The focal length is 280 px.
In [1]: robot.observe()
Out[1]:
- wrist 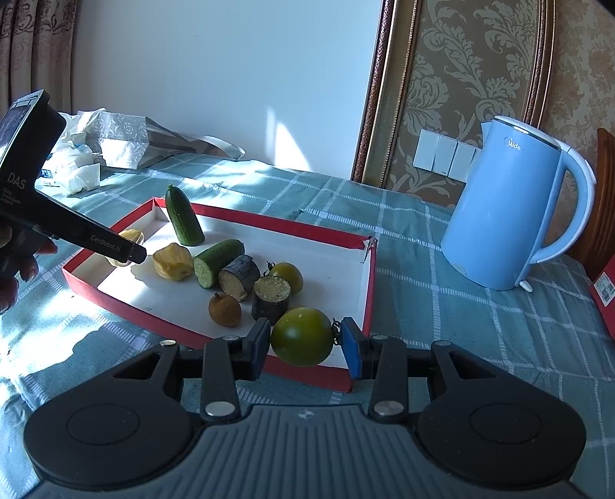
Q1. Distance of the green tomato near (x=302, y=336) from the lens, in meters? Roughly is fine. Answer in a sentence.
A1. The estimated depth of the green tomato near (x=302, y=336) from the camera is 0.13 metres.

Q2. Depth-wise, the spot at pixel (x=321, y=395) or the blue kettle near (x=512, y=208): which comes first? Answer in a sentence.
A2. Weighing the spot at pixel (x=321, y=395) against the blue kettle near (x=512, y=208) for camera distance, the nearer is the spot at pixel (x=321, y=395).

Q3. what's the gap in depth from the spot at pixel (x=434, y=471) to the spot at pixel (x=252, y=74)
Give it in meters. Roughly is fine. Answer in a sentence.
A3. The additional distance from the camera to the spot at pixel (x=252, y=74), beyond the spot at pixel (x=434, y=471), is 0.61 metres.

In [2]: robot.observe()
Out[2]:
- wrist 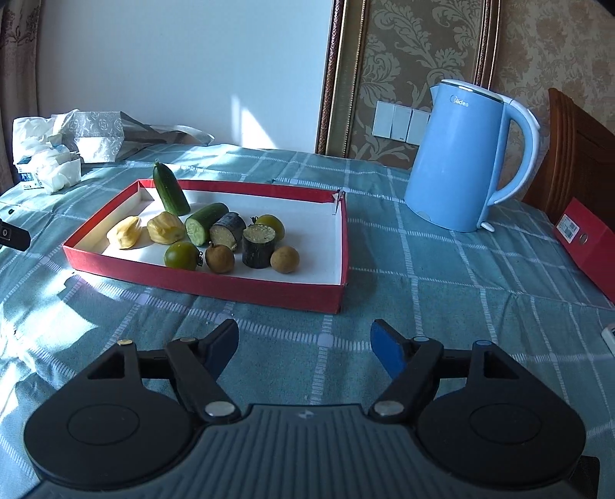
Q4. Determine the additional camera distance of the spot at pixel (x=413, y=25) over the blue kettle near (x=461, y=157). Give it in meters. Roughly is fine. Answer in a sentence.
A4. The spot at pixel (x=413, y=25) is farther from the camera than the blue kettle near (x=461, y=157) by 0.10 metres.

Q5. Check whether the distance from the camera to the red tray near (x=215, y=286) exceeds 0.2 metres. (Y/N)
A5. Y

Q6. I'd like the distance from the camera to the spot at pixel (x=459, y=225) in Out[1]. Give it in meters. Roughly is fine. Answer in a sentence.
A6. From the lens, the spot at pixel (x=459, y=225) in Out[1] is about 0.38 metres away.

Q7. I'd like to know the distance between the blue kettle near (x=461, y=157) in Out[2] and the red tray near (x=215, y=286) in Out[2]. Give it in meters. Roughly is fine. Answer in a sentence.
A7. Going straight from the blue kettle near (x=461, y=157) in Out[2] to the red tray near (x=215, y=286) in Out[2] covers 0.38 metres.

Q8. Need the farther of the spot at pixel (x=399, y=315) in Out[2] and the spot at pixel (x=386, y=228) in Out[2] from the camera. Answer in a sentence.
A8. Checking the spot at pixel (x=399, y=315) in Out[2] against the spot at pixel (x=386, y=228) in Out[2], the farther from the camera turns out to be the spot at pixel (x=386, y=228) in Out[2].

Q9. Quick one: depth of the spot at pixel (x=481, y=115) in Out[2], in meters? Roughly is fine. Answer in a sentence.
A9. The camera is separated from the spot at pixel (x=481, y=115) in Out[2] by 0.32 metres.

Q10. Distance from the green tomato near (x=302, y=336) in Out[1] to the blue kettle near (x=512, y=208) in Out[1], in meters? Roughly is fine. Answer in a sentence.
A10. In the real scene, the blue kettle near (x=512, y=208) in Out[1] and the green tomato near (x=302, y=336) in Out[1] are separated by 0.34 metres, point to point.

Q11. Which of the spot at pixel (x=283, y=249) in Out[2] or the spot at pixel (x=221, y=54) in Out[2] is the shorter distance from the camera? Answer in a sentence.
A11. Between the spot at pixel (x=283, y=249) in Out[2] and the spot at pixel (x=221, y=54) in Out[2], the one closer to the camera is the spot at pixel (x=283, y=249) in Out[2].

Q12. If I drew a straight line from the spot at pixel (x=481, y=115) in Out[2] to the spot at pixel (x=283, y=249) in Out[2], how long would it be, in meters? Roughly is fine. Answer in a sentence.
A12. The distance from the spot at pixel (x=481, y=115) in Out[2] to the spot at pixel (x=283, y=249) in Out[2] is 0.34 metres.

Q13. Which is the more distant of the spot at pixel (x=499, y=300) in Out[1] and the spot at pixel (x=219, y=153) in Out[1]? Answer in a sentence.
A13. Comparing the spot at pixel (x=499, y=300) in Out[1] with the spot at pixel (x=219, y=153) in Out[1], the object at greater depth is the spot at pixel (x=219, y=153) in Out[1].

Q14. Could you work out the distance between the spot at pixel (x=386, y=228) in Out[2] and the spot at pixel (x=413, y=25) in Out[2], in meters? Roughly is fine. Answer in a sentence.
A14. From the spot at pixel (x=386, y=228) in Out[2] to the spot at pixel (x=413, y=25) in Out[2] it is 0.52 metres.

